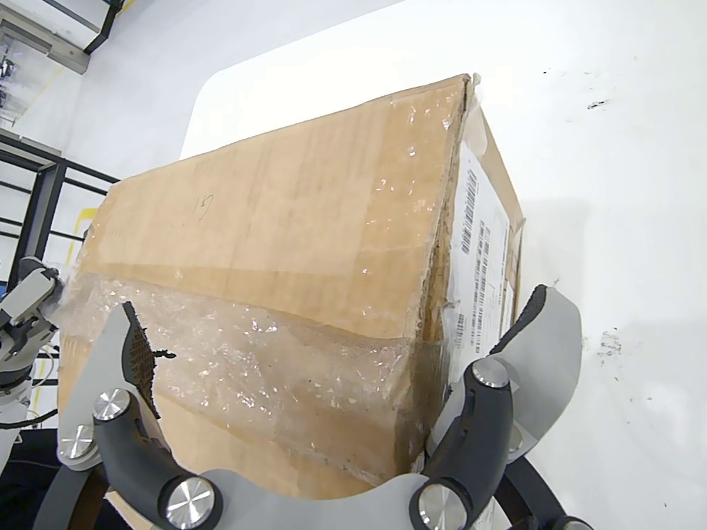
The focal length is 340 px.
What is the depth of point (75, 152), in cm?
320.3
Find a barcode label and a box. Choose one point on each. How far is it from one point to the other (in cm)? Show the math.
Barcode label: pixel (472, 177), depth: about 12.6 cm
Box: pixel (323, 271), depth: about 14.0 cm
Gap in the image plane: about 6.7 cm
Depth gap = 14.0 - 12.6 = 1.4 cm
Straight-line distance = sqrt(gap in the image plane^2 + depth gap^2) = sqrt(6.7^2 + 1.4^2) = 6.8 cm
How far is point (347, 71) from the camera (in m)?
0.379
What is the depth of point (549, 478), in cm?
20.6
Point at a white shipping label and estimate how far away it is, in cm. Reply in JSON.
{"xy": [472, 318], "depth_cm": 14.0}
